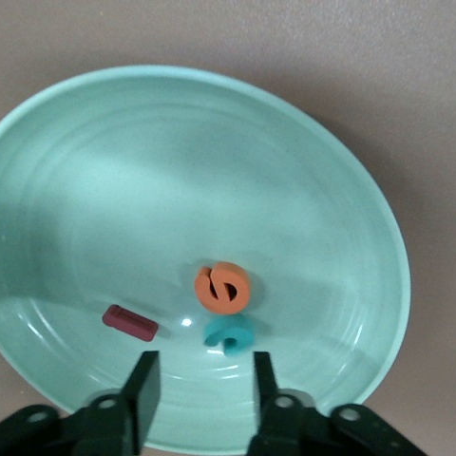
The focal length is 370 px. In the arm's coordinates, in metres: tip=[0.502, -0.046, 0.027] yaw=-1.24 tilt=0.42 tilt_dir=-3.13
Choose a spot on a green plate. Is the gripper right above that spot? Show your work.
Green plate: at (160, 171)
Spot straight below the gripper: (214, 330)
Offset right in the picture ~ -0.022 m
Offset up in the picture ~ 0.081 m
Picture right, in the arm's axes = (cos(yaw), sin(yaw)) = (cos(-1.24), sin(-1.24)) = (0.325, -0.946)
Picture up, in the arm's axes = (-sin(yaw), cos(yaw)) = (0.946, 0.325)
Move = offset right * picture right + offset up * picture up = -0.022 * (0.325, -0.946) + 0.081 * (0.946, 0.325) = (0.069, 0.047) m
Target = tip + move = (0.502, -0.046) + (0.069, 0.047) = (0.571, 0.001) m
Distance to move = sqrt(0.069**2 + 0.047**2) = 0.083 m
Lined up (within 0.02 m)? 0.083 >= 0.02, so no
